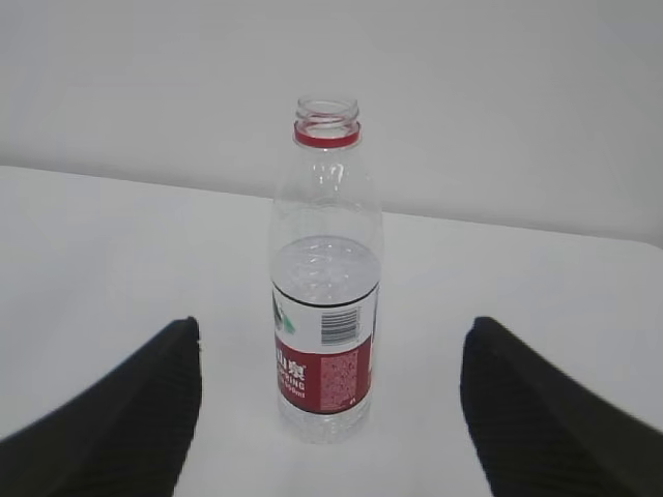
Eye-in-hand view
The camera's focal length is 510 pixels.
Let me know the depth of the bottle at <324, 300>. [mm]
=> 265 millimetres.
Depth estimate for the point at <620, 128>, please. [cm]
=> 49.7 centimetres.
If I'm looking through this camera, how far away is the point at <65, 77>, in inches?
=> 22.9 inches.
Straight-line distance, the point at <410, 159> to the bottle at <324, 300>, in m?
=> 0.326 metres.
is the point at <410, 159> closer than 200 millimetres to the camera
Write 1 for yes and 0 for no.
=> 0
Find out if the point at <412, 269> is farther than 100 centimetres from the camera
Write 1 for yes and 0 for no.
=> 0
